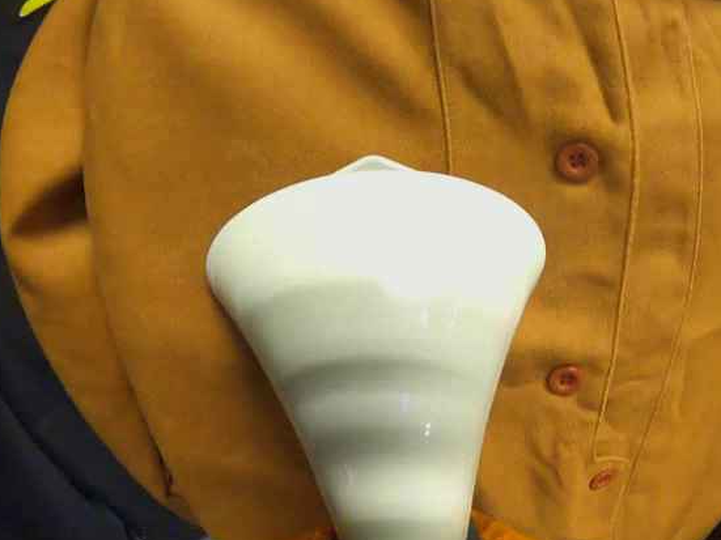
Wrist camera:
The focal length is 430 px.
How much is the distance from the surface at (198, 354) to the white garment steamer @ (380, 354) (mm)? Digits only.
79
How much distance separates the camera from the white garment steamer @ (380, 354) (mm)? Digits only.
105
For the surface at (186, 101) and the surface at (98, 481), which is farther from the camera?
surface at (98, 481)
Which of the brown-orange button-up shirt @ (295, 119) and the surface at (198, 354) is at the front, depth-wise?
brown-orange button-up shirt @ (295, 119)
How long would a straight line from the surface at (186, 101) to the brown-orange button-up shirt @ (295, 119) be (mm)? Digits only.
37
